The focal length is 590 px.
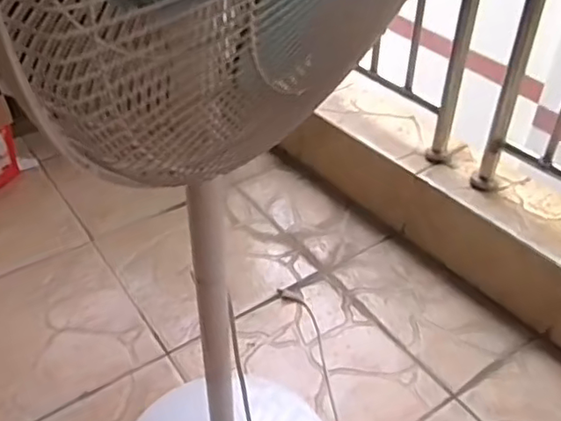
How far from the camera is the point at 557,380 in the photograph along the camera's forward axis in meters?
1.281

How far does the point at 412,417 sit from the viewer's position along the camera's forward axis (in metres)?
1.194

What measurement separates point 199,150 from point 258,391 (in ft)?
3.081

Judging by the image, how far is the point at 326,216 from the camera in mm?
1721

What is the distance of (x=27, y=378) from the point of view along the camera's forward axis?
4.272 feet

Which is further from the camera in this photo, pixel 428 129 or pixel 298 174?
pixel 298 174

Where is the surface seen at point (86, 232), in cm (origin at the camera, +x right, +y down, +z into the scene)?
(-54.2, 6.0, 165.7)

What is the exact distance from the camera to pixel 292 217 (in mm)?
1742

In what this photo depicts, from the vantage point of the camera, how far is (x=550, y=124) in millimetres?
1303

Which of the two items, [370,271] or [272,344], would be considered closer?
[272,344]

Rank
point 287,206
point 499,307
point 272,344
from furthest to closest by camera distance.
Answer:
point 287,206 → point 499,307 → point 272,344

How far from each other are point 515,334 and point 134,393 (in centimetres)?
88.4

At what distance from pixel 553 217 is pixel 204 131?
50.31 inches

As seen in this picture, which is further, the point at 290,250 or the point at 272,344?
the point at 290,250

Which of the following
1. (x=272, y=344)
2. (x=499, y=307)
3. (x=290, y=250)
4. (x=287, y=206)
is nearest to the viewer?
(x=272, y=344)

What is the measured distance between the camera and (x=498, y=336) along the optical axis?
1373 millimetres

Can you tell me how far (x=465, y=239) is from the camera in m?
1.473

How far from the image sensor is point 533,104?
130.6 cm

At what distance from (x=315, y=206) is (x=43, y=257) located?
772 millimetres

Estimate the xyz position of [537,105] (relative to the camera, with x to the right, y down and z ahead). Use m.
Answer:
(0.573, -0.234, 1.300)

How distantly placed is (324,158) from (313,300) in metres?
0.506

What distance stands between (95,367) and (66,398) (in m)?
0.085

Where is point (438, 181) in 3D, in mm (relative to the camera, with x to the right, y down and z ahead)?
(403, -73, 1494)
